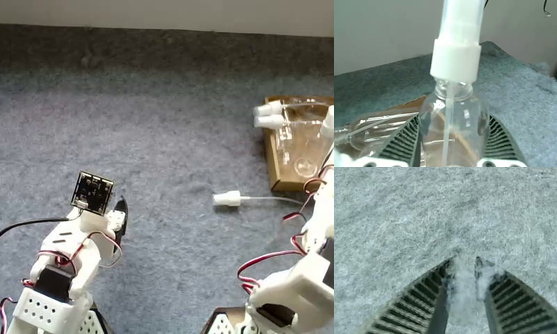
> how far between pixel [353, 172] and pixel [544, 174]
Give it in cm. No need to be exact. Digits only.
14
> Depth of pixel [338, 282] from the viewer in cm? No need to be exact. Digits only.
19
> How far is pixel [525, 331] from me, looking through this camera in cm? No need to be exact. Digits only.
9
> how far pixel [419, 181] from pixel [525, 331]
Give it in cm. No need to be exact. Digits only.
15
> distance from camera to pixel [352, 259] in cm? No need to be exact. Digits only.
19
